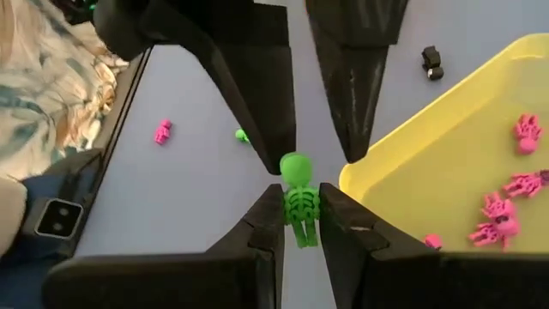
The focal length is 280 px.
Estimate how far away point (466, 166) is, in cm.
23.6
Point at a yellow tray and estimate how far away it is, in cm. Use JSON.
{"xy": [444, 160], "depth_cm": 24.4}
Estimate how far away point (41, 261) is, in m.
0.376
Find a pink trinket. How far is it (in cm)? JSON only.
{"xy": [528, 130], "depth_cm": 22.2}
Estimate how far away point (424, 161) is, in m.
0.249
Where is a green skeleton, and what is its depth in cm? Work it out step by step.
Pixel: (302, 200)
Edge pixels: (297, 153), (305, 246)
Size in pixels = sqrt((305 - 297)**2 + (246 - 153)**2) = 93 px
Actual size ~ 3.6 cm
Depth = focal length * actual size / size in pixels = 280 * 3.6 / 93 = 10.8 cm
